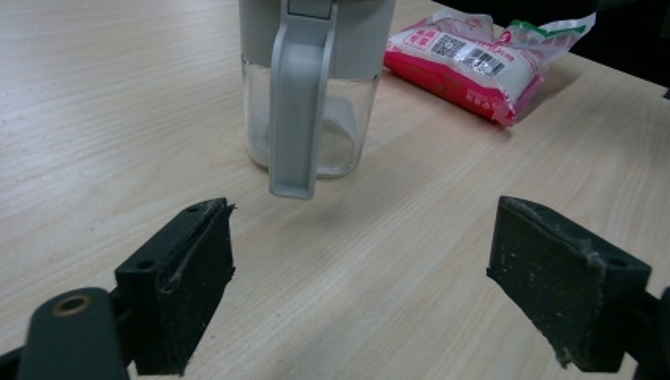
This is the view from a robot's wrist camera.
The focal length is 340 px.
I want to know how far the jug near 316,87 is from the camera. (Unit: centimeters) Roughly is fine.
14 centimeters.

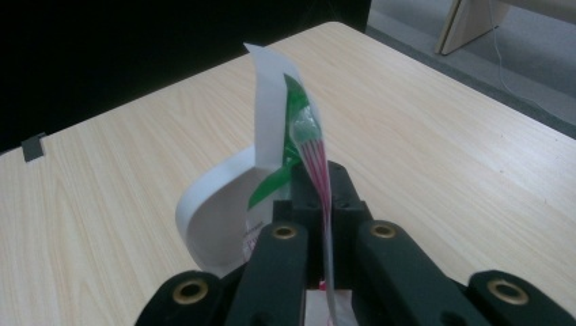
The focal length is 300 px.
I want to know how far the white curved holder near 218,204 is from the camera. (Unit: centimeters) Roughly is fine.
12 centimeters.

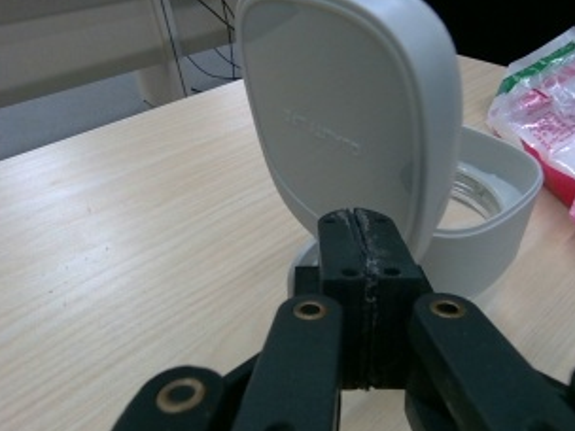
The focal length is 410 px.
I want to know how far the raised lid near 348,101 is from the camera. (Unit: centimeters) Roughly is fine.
9 centimeters.

